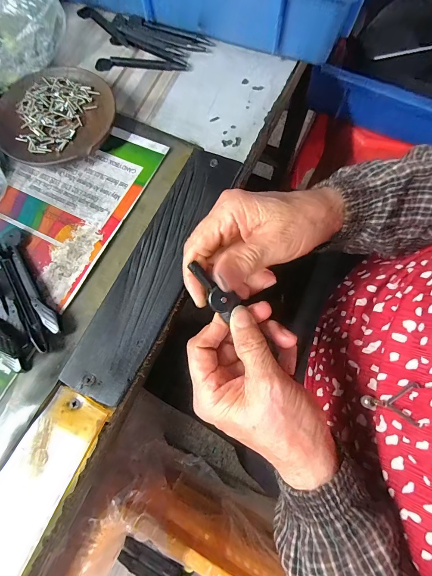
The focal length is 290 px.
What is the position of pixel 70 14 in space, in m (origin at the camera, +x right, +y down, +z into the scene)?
(-0.179, -0.336, 0.365)

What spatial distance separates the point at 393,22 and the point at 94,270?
0.61 m

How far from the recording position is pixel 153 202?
0.869 feet

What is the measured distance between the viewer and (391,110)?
1.346 feet

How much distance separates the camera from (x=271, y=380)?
183 millimetres

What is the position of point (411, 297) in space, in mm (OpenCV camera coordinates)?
(151, 8, 229)

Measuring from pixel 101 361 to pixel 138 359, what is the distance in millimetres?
27

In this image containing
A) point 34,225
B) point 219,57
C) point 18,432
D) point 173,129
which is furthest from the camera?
point 219,57

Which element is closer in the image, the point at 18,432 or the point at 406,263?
the point at 18,432

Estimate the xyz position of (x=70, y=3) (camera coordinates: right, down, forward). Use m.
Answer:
(-0.179, -0.348, 0.364)

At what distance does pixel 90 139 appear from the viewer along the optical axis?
27.8cm

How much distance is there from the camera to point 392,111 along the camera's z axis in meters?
0.41

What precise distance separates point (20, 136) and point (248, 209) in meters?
0.24

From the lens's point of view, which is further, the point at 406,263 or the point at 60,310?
the point at 406,263

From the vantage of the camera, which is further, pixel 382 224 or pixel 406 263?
pixel 406 263

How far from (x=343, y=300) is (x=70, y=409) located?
0.926ft

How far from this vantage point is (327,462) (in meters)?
0.18

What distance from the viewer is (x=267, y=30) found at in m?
0.30

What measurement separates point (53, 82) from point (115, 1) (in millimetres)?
138

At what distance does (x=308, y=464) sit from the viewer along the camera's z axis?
0.18 meters

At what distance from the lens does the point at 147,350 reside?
21.5 centimetres

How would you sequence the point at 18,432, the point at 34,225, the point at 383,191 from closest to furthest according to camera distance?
the point at 18,432, the point at 383,191, the point at 34,225
